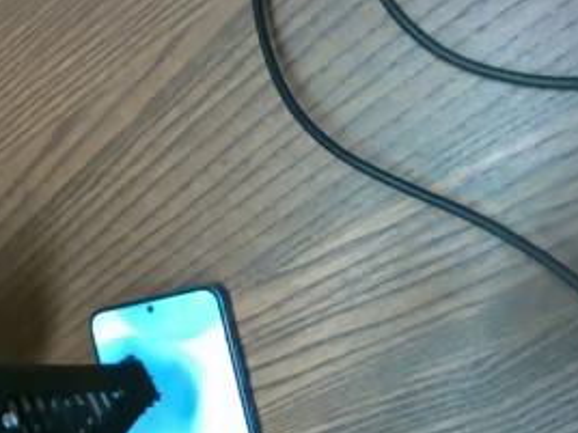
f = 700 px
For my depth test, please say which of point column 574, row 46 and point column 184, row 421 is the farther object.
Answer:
Point column 184, row 421
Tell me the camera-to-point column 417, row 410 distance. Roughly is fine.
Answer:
12 inches
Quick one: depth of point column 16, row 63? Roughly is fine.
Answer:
14 inches
